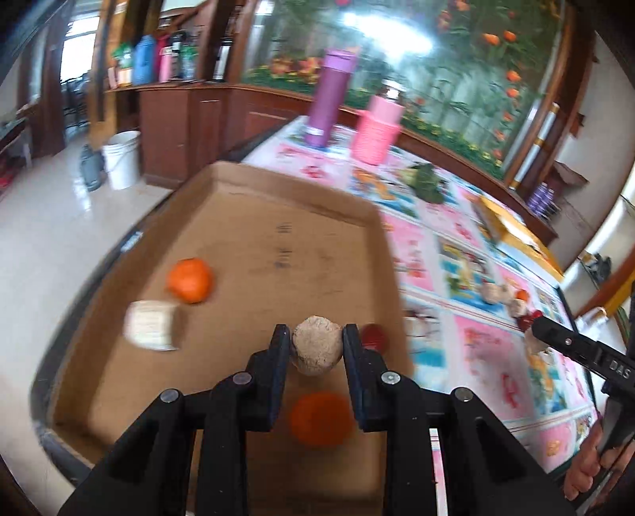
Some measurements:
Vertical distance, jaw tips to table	0.052 m
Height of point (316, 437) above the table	0.028 m
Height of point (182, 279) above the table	0.030 m
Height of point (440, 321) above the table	0.000 m
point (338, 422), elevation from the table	0.031 m
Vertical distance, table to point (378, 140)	0.057 m
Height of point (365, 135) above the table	0.057 m
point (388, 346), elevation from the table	0.020 m
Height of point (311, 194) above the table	0.024 m
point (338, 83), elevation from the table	0.144 m
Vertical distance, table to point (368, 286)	0.000 m
